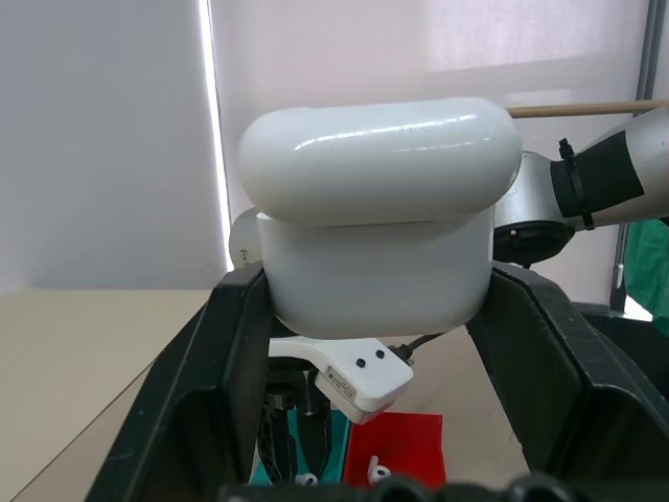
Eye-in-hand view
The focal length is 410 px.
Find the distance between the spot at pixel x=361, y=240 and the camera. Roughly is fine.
8 cm

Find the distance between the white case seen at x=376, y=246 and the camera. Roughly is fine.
8 cm

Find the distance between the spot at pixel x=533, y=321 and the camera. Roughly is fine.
7 cm

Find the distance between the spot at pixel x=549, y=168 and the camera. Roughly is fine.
28 cm

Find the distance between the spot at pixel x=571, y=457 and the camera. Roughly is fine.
6 cm

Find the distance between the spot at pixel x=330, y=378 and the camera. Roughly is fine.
22 cm

